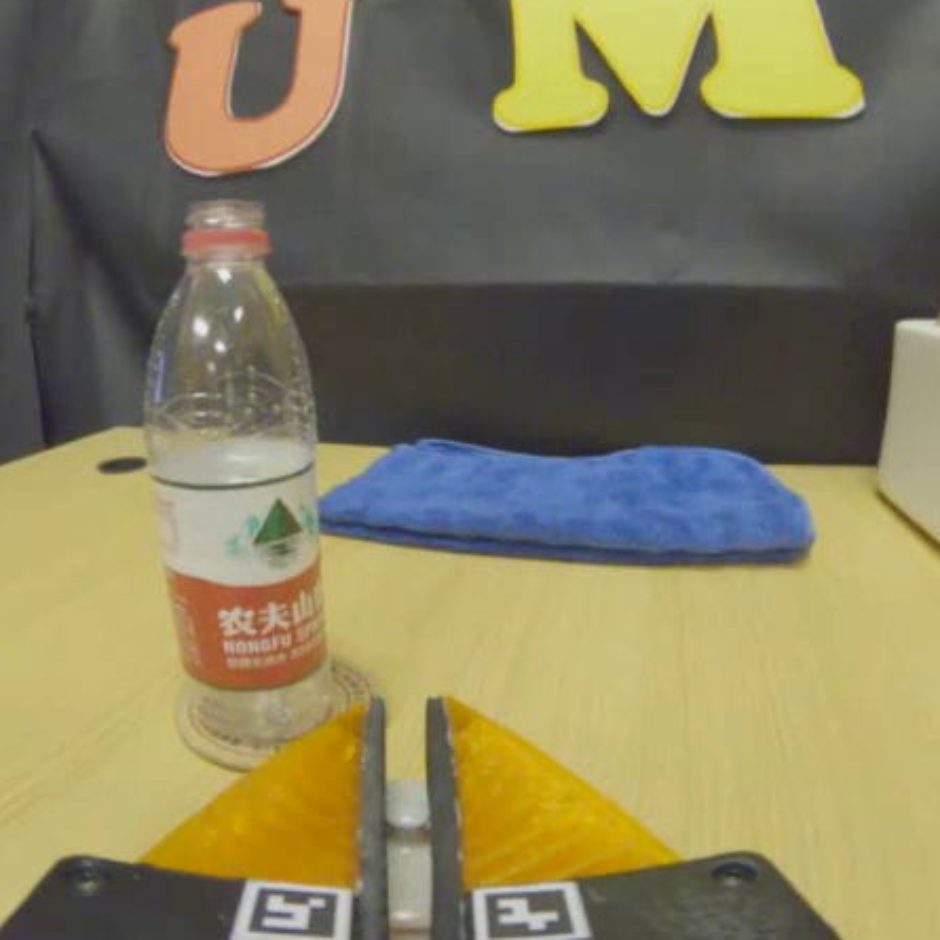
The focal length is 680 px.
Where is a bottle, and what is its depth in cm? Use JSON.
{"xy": [229, 419], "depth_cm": 22.2}
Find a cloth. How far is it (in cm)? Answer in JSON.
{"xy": [643, 503], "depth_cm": 46.3}
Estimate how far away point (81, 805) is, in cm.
19.1
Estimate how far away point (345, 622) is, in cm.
36.0
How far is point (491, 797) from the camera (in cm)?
10.1
